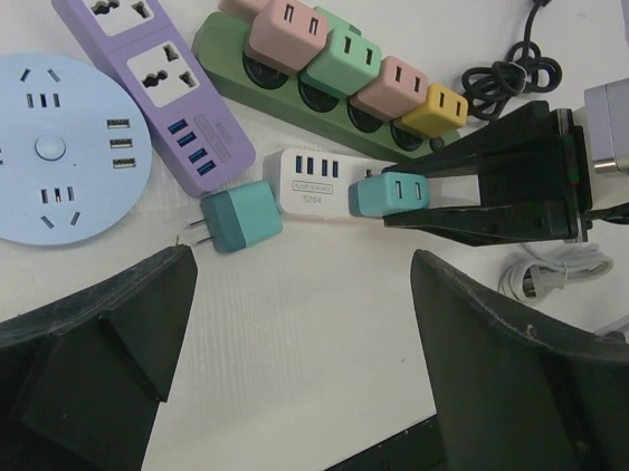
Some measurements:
[request] Taking max over x of the image's centre point and the yellow plug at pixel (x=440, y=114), which would be picked, the object or the centre?
[reply] the object
[request] If the image is read out row by row starting from the top, is the teal adapter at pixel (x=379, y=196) reached after the yellow plug?
[reply] yes
[request] Taking image rows numbered from the bottom, is the row of the teal adapter minus the row of the yellow plug positive or negative?
[reply] negative
